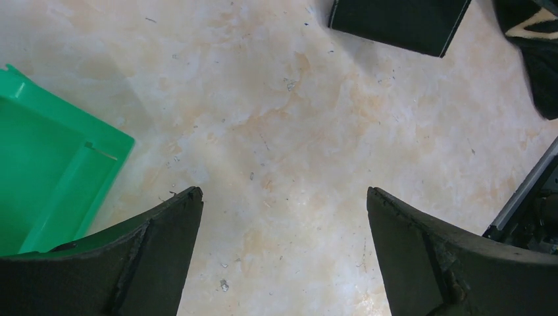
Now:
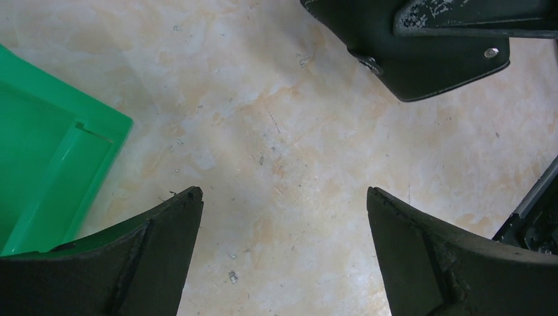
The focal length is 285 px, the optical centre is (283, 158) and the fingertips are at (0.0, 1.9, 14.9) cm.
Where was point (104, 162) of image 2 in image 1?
[108, 177]
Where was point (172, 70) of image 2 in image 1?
[171, 93]
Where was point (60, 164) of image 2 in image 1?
[70, 179]
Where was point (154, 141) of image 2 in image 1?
[153, 158]
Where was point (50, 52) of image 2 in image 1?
[61, 79]
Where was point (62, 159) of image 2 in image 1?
[72, 175]
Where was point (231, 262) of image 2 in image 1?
[222, 271]
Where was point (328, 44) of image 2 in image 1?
[313, 70]
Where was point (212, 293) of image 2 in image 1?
[204, 301]
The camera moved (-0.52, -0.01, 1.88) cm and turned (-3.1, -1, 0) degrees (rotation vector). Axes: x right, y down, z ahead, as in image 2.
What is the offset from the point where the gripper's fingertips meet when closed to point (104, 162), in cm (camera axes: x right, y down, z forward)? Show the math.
Same point in image 1: (108, 177)
Lens distortion: small
Corrected for the turn = (108, 177) rotated by (3.1, 1, 0) degrees = (115, 161)
Disparity in x = 115 - 104 = 11 px
Pixels from centre = 115 - 283 = -168 px
Depth = (focal length · move right - pixels from centre · move ahead) / disparity = (285 · (-0.52) - (-168) · 1.88) / 11 = (-148.2 - (-315.84)) / 11 = 167.64 / 11 = 15.2 cm
Right of the camera = (x - centre x) · depth / focal length = (104 - 283) · 15.2 / 285 = -9.5 cm
Down from the camera = (y - centre y) · depth / focal length = (162 - 158) · 15.2 / 285 = 0.2 cm
Offset = (right, down, depth) - fingertips = (-9.5, 0.2, 15.2) - (0.0, 1.9, 14.9) = (-9.5, -1.7, 0.3) cm
Is that point where the fingertips would close? no
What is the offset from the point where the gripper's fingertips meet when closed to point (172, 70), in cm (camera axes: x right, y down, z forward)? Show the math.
Same point in image 1: (171, 93)
Lens distortion: small
Corrected for the turn = (171, 93) rotated by (3.1, 1, 0) degrees = (175, 77)
Disparity in y = 77 - 70 = 7 px, too small to triangulate
Depth by eye ≈ 19.1 cm
Right of the camera = (x - centre x) · depth / focal length = (172 - 283) · 19.1 / 285 = -7.4 cm
Down from the camera = (y - centre y) · depth / focal length = (70 - 158) · 19.1 / 285 = -5.9 cm
Offset = (right, down, depth) - fingertips = (-7.4, -5.9, 19.1) - (0.0, 1.9, 14.9) = (-7.4, -7.8, 4.2) cm
Is that point where the fingertips would close? no
